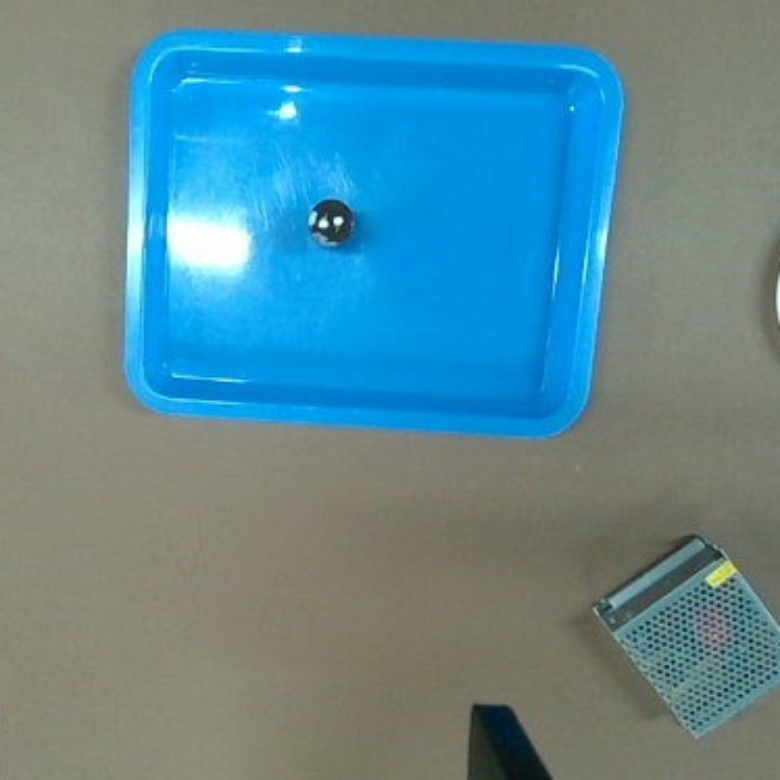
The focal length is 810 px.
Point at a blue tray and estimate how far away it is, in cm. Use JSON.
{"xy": [157, 249], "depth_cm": 58.5}
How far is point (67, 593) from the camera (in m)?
0.647
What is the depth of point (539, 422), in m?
0.578
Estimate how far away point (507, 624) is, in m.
0.636
